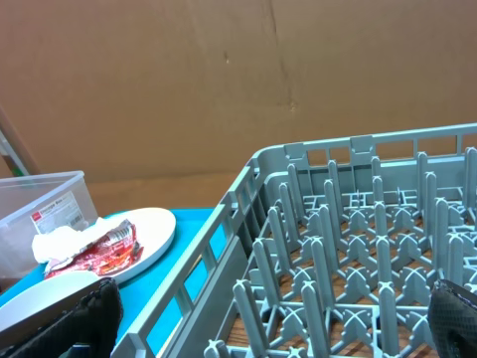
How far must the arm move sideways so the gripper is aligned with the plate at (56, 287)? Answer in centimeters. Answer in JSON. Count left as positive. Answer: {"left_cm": 25.7}
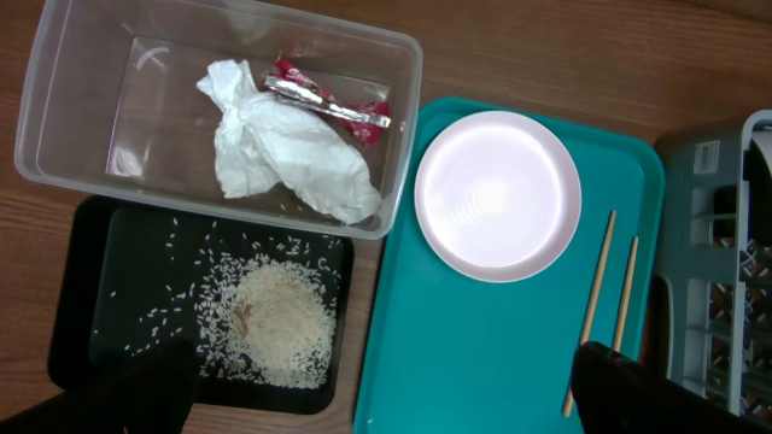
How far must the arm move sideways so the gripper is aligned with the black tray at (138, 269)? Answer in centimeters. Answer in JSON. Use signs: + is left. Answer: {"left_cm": 26.3}
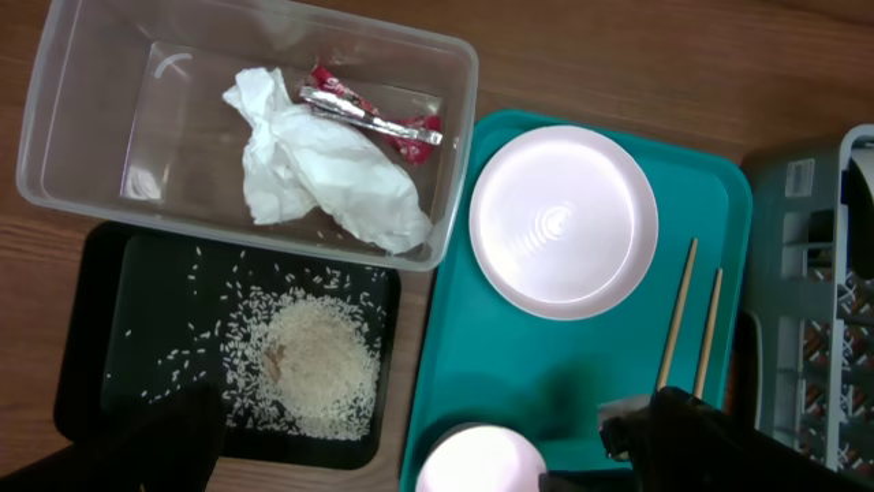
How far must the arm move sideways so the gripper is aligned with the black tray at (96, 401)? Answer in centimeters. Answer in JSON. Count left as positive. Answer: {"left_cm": 31.2}
